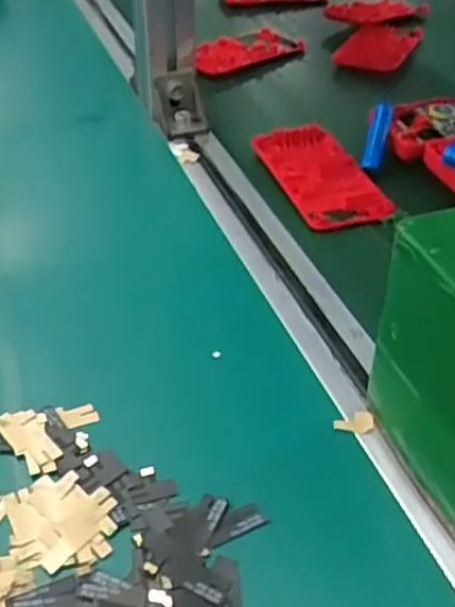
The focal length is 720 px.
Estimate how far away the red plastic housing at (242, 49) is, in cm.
69.2
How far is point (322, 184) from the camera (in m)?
0.499
